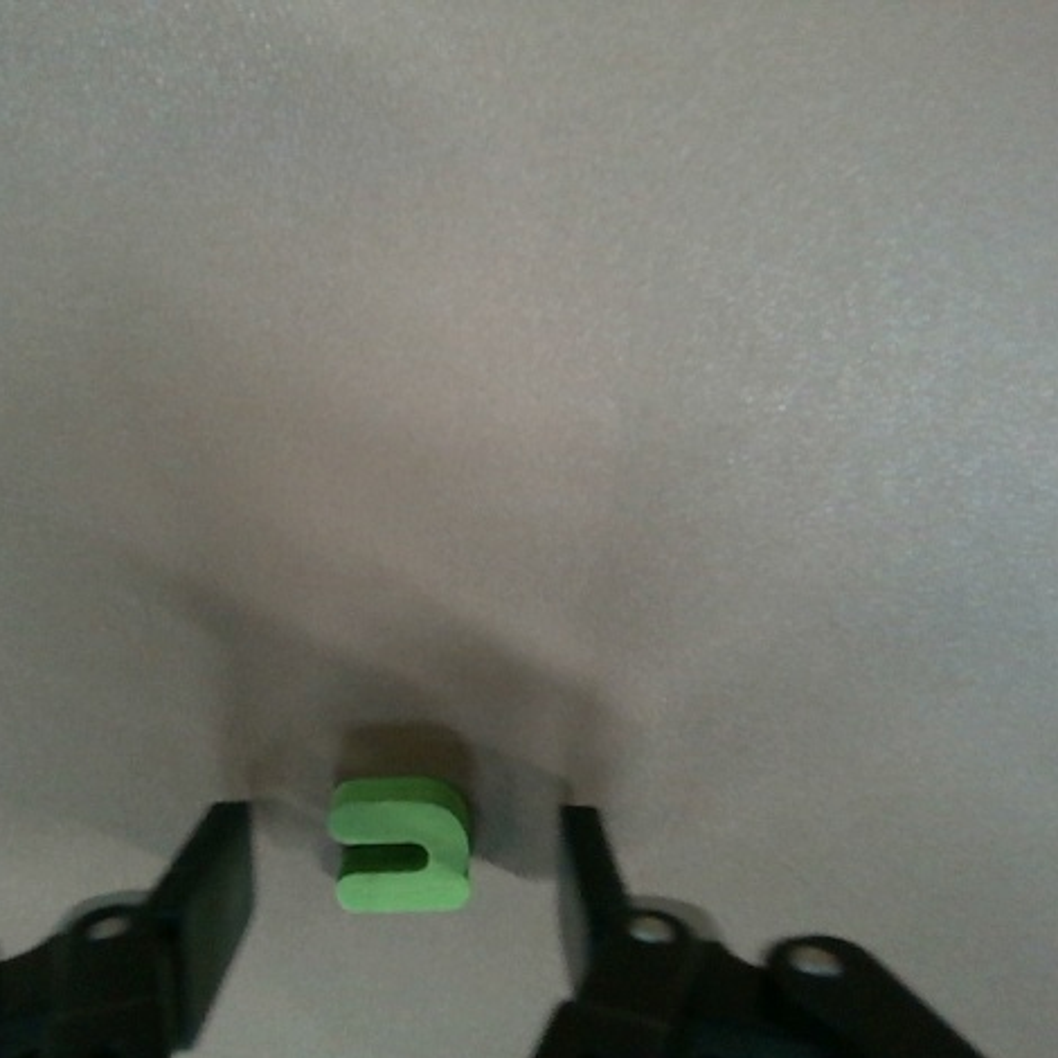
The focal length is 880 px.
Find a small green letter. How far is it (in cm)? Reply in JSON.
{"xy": [401, 827], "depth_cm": 14.6}
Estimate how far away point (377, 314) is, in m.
0.128
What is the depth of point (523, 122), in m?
0.120
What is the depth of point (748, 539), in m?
0.138
